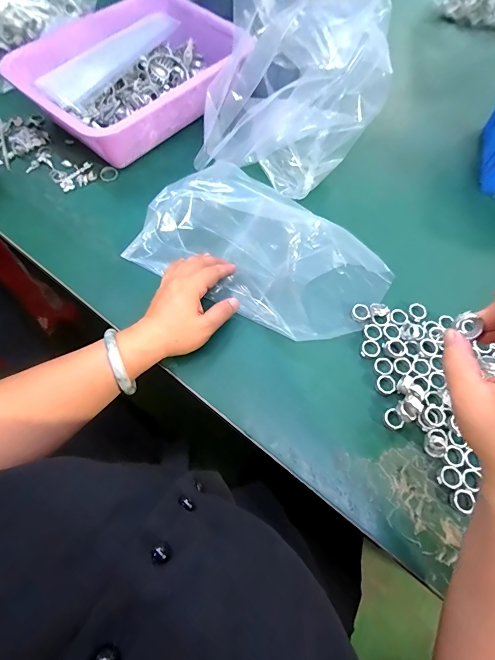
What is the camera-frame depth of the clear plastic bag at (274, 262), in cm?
42.6
